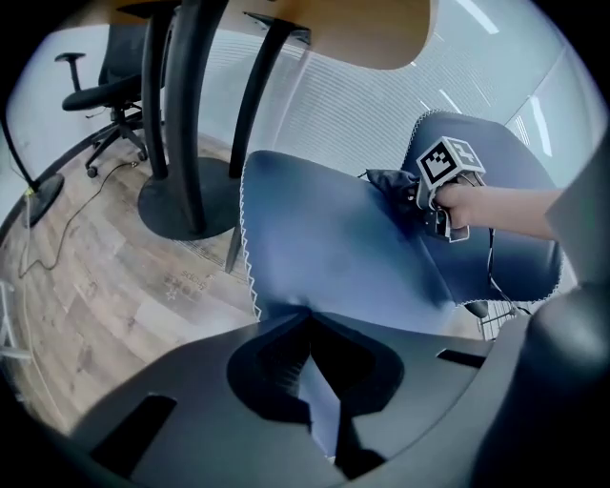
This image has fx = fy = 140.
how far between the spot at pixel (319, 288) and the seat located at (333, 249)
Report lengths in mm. A straight line from the spot at pixel (319, 288) to the seat located at (333, 249) would be 46 mm long.
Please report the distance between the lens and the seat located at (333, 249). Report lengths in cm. The camera sees the seat located at (333, 249) at a depth of 15.4 cm.
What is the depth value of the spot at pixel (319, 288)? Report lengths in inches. From the lens, the spot at pixel (319, 288) is about 5.2 in away.
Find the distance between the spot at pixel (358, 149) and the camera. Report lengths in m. The estimated depth of the spot at pixel (358, 149) from the camera is 0.720 m.
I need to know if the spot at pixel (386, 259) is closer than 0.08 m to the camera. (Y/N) N
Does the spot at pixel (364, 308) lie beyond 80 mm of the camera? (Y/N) Y
